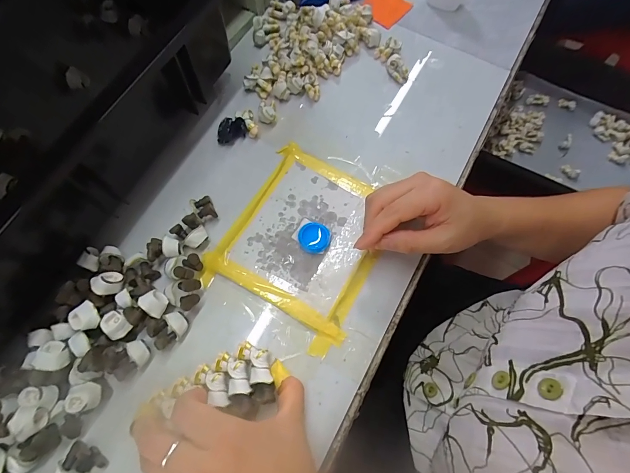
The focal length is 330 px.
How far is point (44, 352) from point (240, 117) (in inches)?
10.39

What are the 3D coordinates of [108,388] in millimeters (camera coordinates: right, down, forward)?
(-165, 121, 265)

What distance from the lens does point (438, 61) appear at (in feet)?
1.33

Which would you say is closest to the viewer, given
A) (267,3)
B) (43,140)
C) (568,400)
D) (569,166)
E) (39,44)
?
(568,400)

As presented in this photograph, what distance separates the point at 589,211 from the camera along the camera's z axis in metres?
0.33

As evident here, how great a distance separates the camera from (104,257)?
0.937ft

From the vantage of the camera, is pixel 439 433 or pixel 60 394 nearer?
pixel 60 394

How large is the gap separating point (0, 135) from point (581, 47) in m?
1.18

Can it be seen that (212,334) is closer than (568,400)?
No

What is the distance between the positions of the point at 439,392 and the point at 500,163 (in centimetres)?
39.9

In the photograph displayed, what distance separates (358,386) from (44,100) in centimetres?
41.3

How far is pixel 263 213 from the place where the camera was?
0.32 m

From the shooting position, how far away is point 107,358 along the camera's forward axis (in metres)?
0.26

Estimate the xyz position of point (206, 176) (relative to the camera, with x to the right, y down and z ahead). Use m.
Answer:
(-0.112, -0.062, 0.344)

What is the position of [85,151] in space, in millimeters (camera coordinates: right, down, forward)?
(-226, -84, 327)

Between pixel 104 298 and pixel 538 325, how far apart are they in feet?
1.08

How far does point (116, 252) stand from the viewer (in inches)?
11.47

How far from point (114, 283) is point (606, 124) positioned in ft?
2.92

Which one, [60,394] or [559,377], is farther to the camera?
[60,394]

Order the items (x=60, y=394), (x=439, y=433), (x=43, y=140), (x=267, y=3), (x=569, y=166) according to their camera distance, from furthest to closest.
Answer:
(x=569, y=166), (x=267, y=3), (x=43, y=140), (x=439, y=433), (x=60, y=394)

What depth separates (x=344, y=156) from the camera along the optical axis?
1.156 ft

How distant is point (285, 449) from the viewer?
0.21m

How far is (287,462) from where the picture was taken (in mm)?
205
